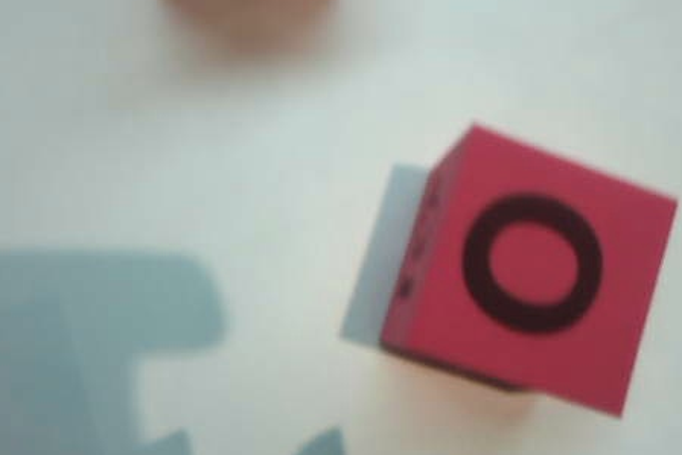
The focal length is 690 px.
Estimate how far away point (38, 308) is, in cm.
17.5
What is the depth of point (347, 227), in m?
0.190
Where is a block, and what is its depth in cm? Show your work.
Location: (527, 276)
Endpoints: (498, 383), (566, 160)
Span in the image = sqrt((566 - 498)**2 + (383 - 160)**2) = 233 px
Actual span ~ 5.0 cm
Distance = focal length * actual span / span in the image = 690 * 5.0 / 233 = 14.8 cm
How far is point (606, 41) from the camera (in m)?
0.207
